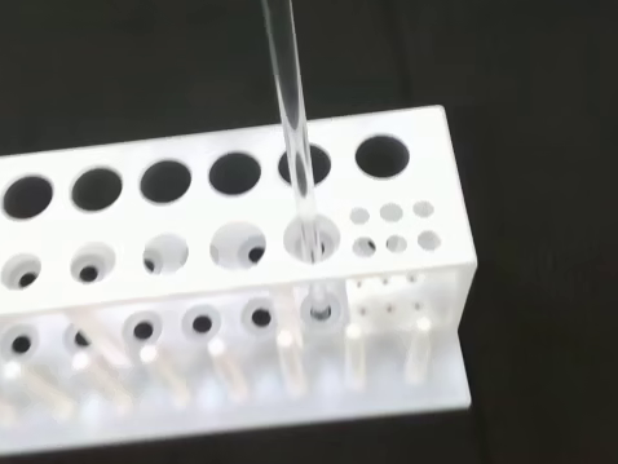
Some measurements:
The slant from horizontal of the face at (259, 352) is 2 deg.
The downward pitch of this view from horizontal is 64 deg.
